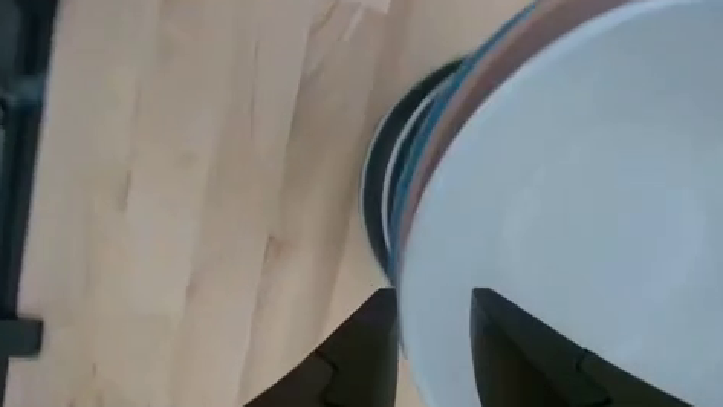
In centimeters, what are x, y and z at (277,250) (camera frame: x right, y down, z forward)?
(-5.6, 3.2, 33.8)

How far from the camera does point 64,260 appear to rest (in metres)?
0.34

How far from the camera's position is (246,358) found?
35.2cm

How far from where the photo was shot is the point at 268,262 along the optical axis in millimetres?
339

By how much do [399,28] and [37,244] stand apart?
0.897 feet

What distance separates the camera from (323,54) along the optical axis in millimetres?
325

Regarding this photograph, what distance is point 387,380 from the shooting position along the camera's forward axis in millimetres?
76

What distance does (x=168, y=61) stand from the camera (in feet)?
1.06

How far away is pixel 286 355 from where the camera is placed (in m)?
0.35

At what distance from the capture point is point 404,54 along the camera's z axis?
1.070 ft

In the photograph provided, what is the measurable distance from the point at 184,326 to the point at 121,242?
70 mm

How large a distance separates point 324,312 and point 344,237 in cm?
5.5

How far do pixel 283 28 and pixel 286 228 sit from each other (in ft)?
0.42

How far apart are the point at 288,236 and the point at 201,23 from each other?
0.473 feet

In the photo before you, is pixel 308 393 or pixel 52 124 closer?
pixel 308 393

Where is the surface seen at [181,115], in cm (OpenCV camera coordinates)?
(-11.4, -5.6, 32.7)

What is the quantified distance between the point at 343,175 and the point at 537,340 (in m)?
0.26

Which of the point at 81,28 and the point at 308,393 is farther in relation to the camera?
the point at 81,28

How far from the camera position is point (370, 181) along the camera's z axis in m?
0.33

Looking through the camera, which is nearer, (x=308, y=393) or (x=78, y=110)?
(x=308, y=393)

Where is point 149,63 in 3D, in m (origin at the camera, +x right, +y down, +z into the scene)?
(-0.132, -0.087, 0.323)
